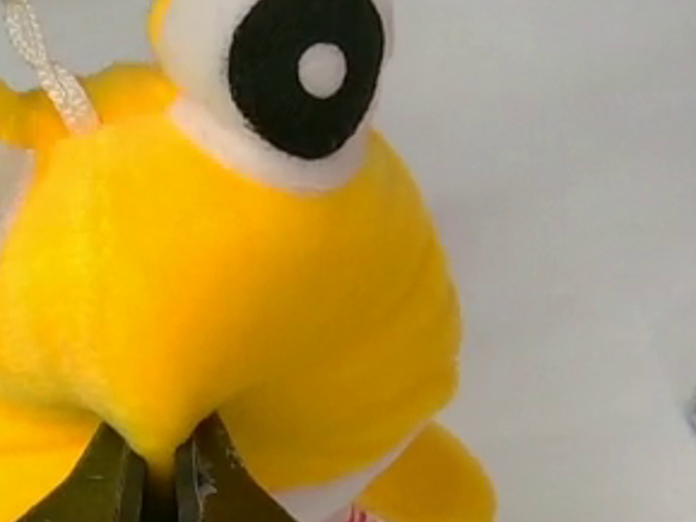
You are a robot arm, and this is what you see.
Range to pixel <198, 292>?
120 millimeters

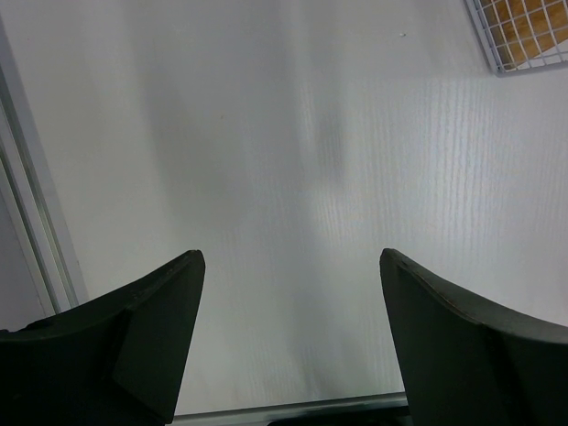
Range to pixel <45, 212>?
278 millimeters

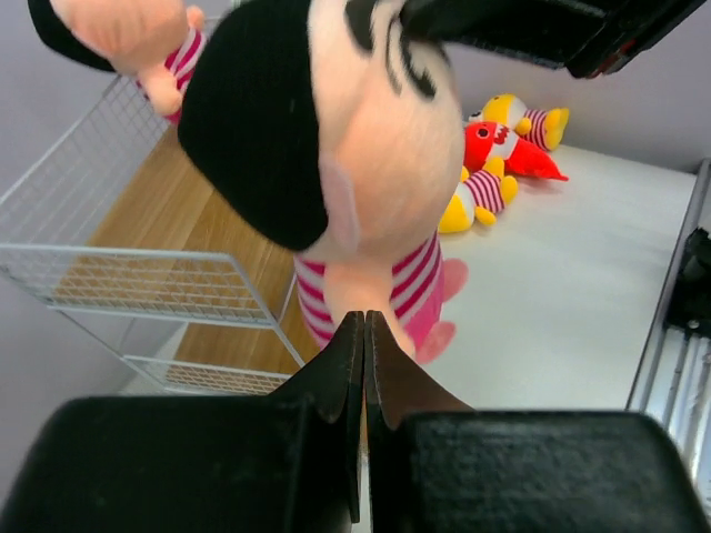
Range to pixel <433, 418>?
33 millimeters

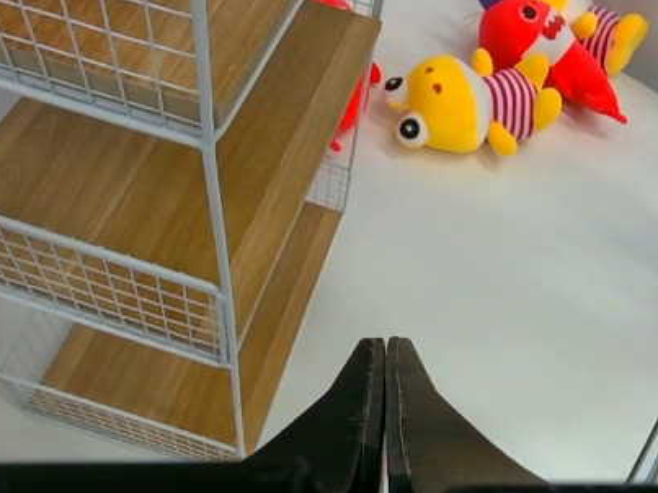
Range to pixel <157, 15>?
219 millimeters

